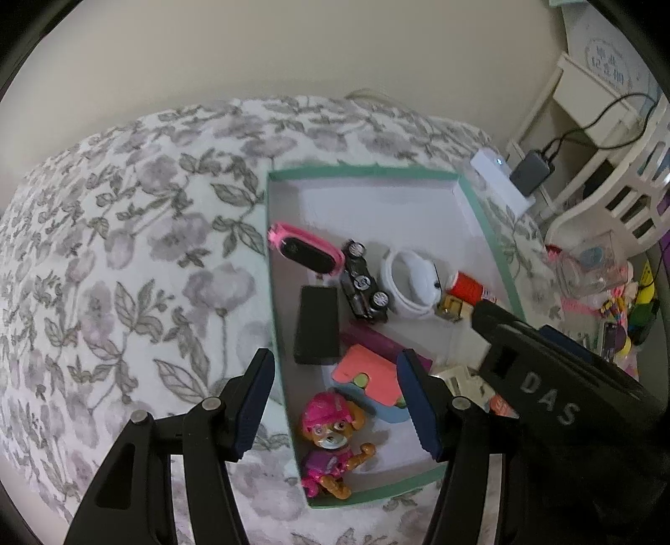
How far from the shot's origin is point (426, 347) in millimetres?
211

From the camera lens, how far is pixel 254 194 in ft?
0.843

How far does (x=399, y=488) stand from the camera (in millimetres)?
146

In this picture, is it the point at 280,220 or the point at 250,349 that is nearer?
the point at 250,349

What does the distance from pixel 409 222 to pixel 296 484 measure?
270 mm

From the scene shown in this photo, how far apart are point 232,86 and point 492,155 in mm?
459

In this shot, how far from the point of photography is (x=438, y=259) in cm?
24.8

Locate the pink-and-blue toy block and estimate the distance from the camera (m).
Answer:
[369, 384], 0.177 m

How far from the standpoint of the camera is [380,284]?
20.0cm

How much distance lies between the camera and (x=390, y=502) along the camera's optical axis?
0.518ft

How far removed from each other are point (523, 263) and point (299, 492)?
355 millimetres

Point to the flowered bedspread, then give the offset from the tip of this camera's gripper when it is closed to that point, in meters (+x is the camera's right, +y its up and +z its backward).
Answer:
(126, 259), offset (-0.225, 0.066, -0.081)

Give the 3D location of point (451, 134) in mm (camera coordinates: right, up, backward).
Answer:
(206, 269, -359)

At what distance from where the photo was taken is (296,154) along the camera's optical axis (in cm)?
28.6

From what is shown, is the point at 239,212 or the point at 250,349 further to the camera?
the point at 239,212

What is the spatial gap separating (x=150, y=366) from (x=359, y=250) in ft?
0.689

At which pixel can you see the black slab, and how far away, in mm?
(316, 325), 170 mm

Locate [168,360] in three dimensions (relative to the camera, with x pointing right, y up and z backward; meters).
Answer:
(-0.144, -0.063, -0.184)

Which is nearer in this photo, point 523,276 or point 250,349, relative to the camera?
point 250,349

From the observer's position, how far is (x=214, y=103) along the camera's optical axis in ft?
1.079
